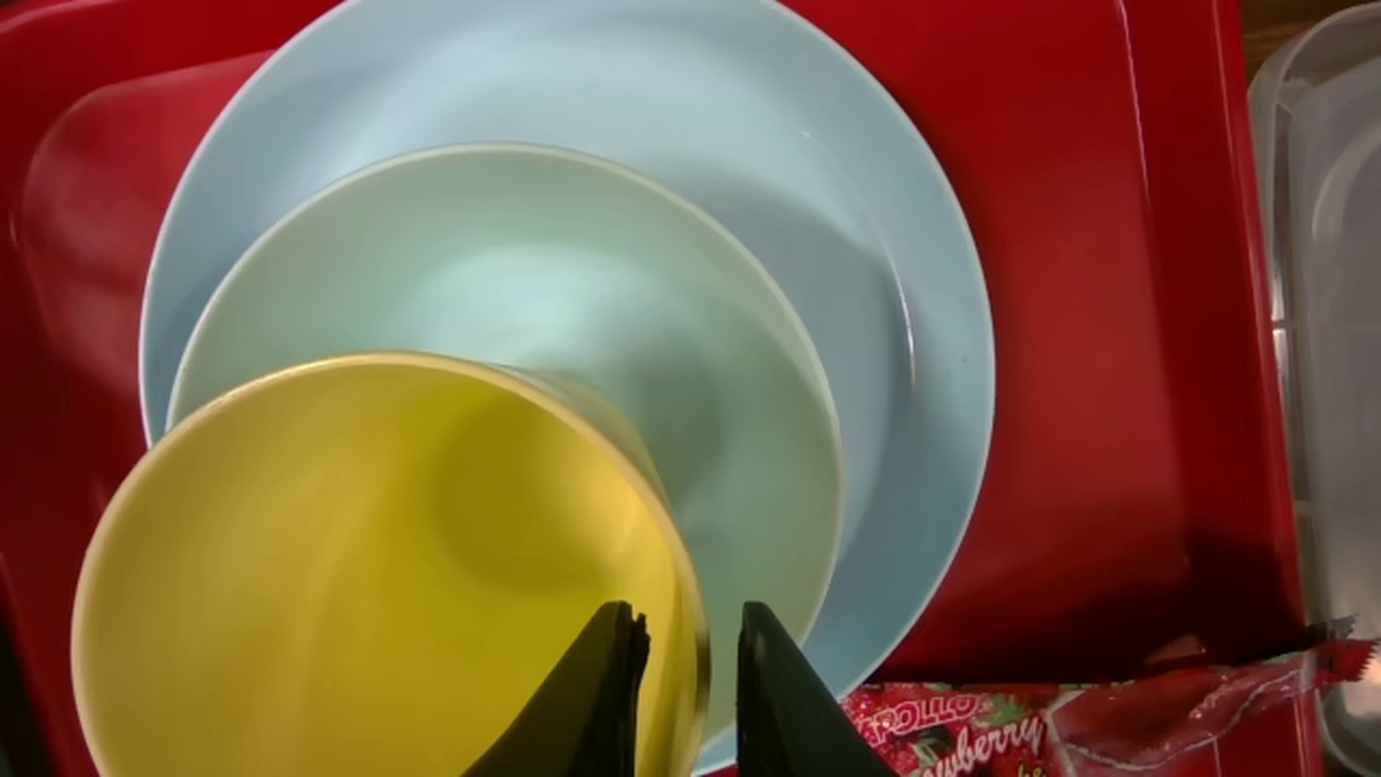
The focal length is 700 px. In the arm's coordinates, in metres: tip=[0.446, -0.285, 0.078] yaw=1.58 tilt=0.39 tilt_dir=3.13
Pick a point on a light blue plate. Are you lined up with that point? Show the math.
Light blue plate: at (702, 89)
Where the gripper would land: (684, 509)
Offset right in the picture ≈ 0.003 m
Offset up in the picture ≈ 0.097 m
Picture right, in the arm's axes = (cos(yaw), sin(yaw)) = (cos(1.58), sin(1.58)) = (-0.009, 1.000)
Picture up, in the arm's axes = (-sin(yaw), cos(yaw)) = (-1.000, -0.009)
Move = offset right × picture right + offset up × picture up = 0.003 × (-0.009, 1.000) + 0.097 × (-1.000, -0.009) = (-0.097, 0.002) m
Goal = tip + move = (0.446, -0.285) + (-0.097, 0.002) = (0.349, -0.283) m
Distance to move = √((-0.097)² + 0.002²) = 0.097 m
Lined up (within 0.02 m)? 0.097 ≥ 0.02, so no
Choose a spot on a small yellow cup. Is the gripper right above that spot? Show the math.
Small yellow cup: at (376, 532)
Where the gripper would land: (684, 509)
Offset right in the picture ≈ -0.059 m
Offset up in the picture ≈ 0.004 m
Picture right, in the arm's axes = (cos(yaw), sin(yaw)) = (cos(1.58), sin(1.58)) = (-0.009, 1.000)
Picture up, in the arm's axes = (-sin(yaw), cos(yaw)) = (-1.000, -0.009)
Move = offset right × picture right + offset up × picture up = -0.059 × (-0.009, 1.000) + 0.004 × (-1.000, -0.009) = (-0.003, -0.059) m
Goal = tip + move = (0.446, -0.285) + (-0.003, -0.059) = (0.443, -0.344) m
Distance to move = √((-0.003)² + (-0.059)²) = 0.059 m
Lined up (within 0.02 m)? 0.059 ≥ 0.02, so no
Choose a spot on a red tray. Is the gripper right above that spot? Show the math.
Red tray: at (1125, 570)
Where the gripper would land: (684, 509)
Offset right in the picture ≈ 0.114 m
Offset up in the picture ≈ -0.017 m
Picture right, in the arm's axes = (cos(yaw), sin(yaw)) = (cos(1.58), sin(1.58)) = (-0.009, 1.000)
Picture up, in the arm's axes = (-sin(yaw), cos(yaw)) = (-1.000, -0.009)
Move = offset right × picture right + offset up × picture up = 0.114 × (-0.009, 1.000) + (-0.017) × (-1.000, -0.009) = (0.016, 0.114) m
Goal = tip + move = (0.446, -0.285) + (0.016, 0.114) = (0.462, -0.171) m
Distance to move = √(0.016² + 0.114²) = 0.115 m
Lined up (within 0.02 m)? 0.115 ≥ 0.02, so no
